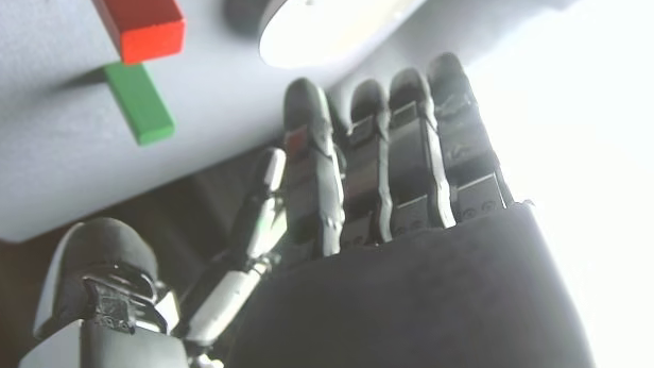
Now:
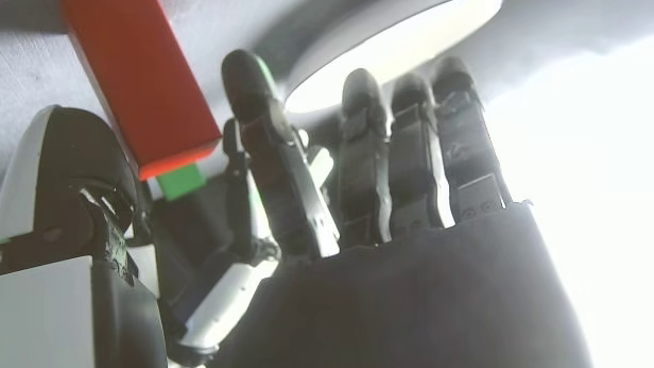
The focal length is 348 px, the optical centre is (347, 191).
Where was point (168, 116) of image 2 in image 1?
out of view
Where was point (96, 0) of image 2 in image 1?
out of view
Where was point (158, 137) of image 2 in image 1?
[135, 13]
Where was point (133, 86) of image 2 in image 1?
out of view
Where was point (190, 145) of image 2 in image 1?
[159, 21]
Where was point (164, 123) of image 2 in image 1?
[139, 4]
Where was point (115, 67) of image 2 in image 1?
out of view
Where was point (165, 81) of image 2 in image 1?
out of view
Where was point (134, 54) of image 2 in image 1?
out of view
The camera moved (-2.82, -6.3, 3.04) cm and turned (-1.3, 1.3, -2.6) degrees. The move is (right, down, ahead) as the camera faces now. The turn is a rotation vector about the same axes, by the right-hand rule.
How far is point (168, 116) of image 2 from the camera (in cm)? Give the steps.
Match in image 1: out of view, so can't triangulate
Estimated depth ≈ 11.0 cm
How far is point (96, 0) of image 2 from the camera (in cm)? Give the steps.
Match in image 1: out of view, so can't triangulate
Estimated depth ≈ 10.6 cm
